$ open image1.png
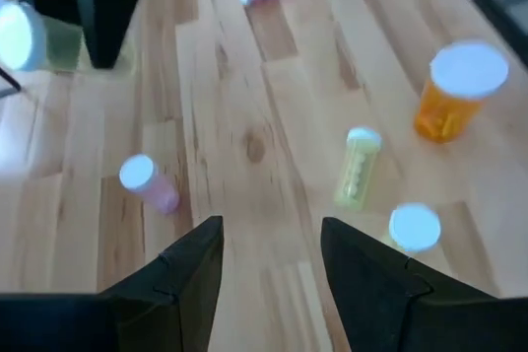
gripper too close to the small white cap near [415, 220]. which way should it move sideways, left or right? left
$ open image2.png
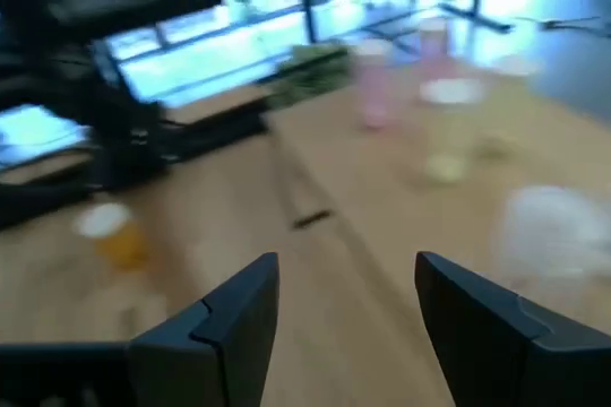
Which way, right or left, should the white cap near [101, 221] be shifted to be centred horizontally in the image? right
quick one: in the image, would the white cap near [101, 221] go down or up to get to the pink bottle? up
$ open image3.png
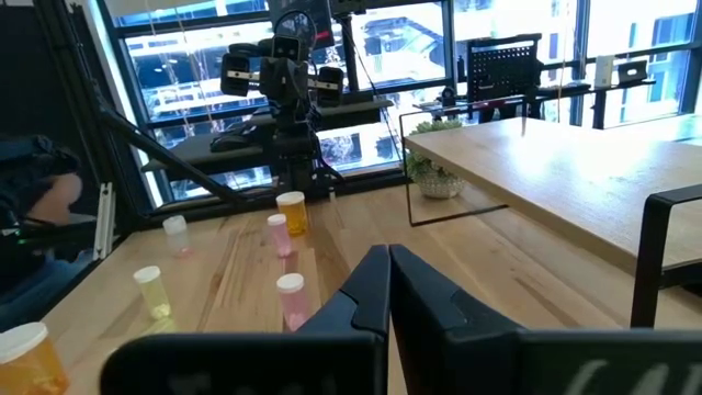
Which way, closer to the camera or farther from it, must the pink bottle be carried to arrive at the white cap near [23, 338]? closer
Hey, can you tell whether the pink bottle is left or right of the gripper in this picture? left
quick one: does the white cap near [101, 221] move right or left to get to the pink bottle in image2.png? right
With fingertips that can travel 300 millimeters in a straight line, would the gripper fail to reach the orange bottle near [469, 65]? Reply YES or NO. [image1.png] NO
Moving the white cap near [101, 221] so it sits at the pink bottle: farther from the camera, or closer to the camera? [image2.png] closer
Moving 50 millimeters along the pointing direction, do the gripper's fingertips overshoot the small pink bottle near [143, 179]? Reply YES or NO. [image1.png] NO
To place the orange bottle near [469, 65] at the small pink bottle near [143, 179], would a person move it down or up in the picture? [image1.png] down
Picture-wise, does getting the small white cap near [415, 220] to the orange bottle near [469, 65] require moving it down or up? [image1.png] up
